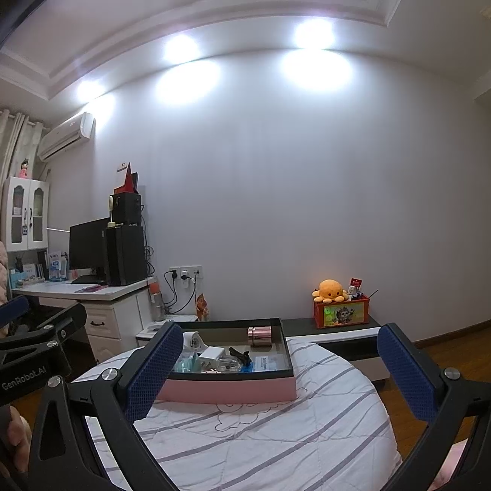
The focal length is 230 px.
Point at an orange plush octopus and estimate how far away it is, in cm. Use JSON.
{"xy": [330, 290], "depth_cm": 132.2}
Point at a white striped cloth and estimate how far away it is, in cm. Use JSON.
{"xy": [332, 439], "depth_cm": 21.9}
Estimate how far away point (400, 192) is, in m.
1.477
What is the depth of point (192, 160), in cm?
144.3
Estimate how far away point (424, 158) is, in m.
1.451
